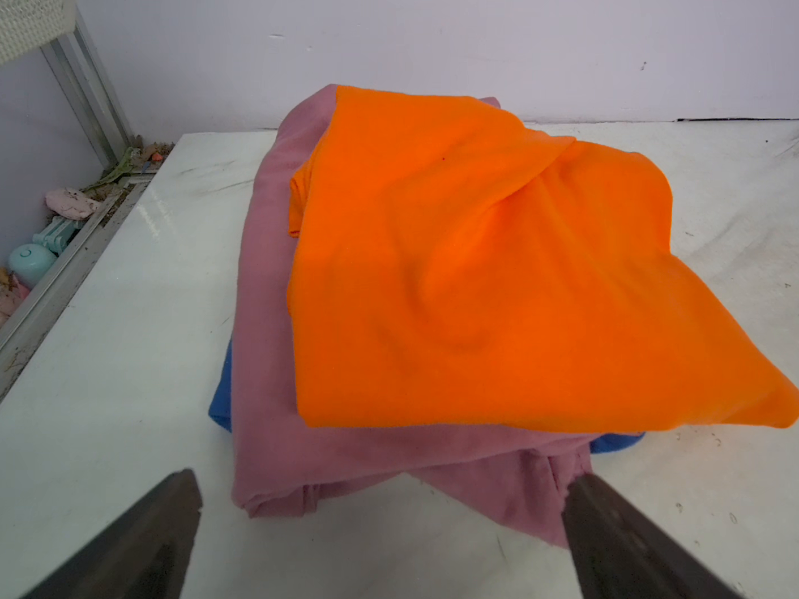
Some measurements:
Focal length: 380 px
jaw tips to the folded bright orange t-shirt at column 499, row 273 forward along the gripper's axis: 6.7 cm.
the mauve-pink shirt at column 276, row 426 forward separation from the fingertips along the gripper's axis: 4.3 cm.
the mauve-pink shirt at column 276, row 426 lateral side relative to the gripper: Left.
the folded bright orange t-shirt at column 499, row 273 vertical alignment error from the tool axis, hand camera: Up by 2.5 cm.
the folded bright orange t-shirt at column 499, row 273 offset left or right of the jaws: Right by 4.2 cm.
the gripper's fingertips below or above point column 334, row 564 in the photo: Above.
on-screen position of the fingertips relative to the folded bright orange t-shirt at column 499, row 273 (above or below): Below.
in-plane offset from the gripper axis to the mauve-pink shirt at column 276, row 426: Left by 4.2 cm; down by 2.3 cm.
